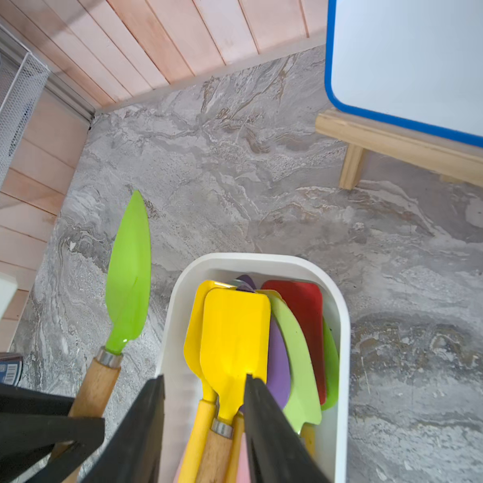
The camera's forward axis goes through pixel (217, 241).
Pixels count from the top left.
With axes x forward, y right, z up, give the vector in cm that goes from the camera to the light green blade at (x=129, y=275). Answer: (19.4, -5.5, -2.5)
